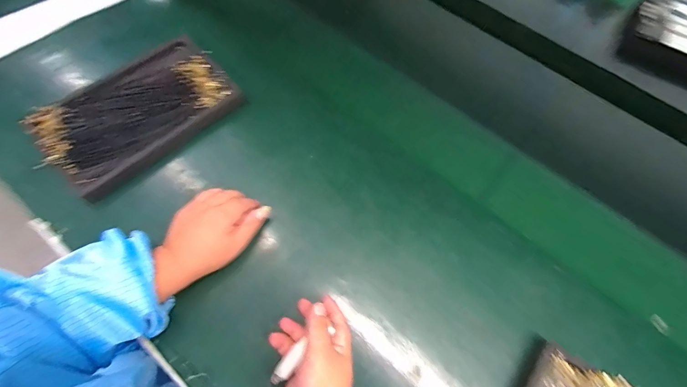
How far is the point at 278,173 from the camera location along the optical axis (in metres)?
0.446

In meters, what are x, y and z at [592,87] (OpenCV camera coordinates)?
(0.529, -0.224, 0.682)

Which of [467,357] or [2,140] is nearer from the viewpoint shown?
[467,357]

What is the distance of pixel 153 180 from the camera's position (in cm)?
43.4

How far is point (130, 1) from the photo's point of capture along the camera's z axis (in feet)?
1.850

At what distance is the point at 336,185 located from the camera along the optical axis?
453 millimetres

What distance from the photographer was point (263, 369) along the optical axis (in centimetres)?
35.7

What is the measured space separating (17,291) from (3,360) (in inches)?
3.39

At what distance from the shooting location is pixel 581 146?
748mm

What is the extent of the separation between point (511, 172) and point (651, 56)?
397mm

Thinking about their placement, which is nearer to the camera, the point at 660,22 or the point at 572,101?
the point at 660,22

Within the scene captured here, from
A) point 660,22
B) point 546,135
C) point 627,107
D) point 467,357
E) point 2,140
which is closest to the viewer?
point 467,357

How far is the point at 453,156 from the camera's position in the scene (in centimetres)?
46.3

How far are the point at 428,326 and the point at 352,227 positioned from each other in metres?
0.151

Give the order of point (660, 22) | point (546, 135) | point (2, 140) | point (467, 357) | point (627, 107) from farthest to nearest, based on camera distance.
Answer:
point (546, 135)
point (627, 107)
point (660, 22)
point (2, 140)
point (467, 357)

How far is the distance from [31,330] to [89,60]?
463 mm

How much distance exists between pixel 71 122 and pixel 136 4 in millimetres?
273

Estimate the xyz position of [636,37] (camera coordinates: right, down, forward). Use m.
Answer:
(0.510, -0.271, 0.558)

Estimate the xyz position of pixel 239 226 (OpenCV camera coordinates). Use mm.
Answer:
(-123, 39, 378)

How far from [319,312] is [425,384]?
0.475ft

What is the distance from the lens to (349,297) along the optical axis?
0.388m

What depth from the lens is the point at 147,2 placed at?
22.19 inches

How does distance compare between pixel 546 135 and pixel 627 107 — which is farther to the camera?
pixel 546 135
